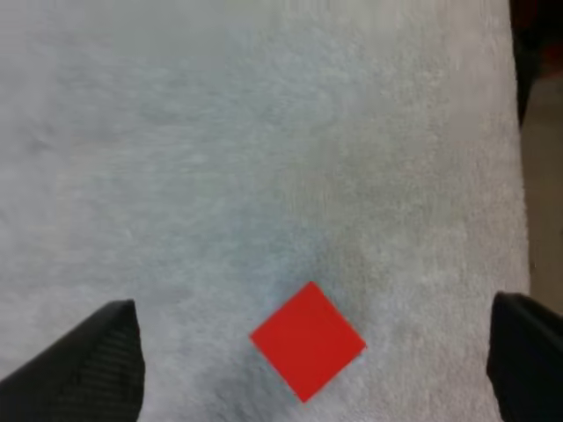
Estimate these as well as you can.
What is the distance between the point at (534, 70) and the point at (302, 280), measured point to point in inches? 23.7
What is the distance between the point at (124, 55) and the point at (201, 304), measured point to point in inches? 6.3
What is the distance between the point at (471, 316) and the point at (64, 264), measured point to point in inches? 9.6
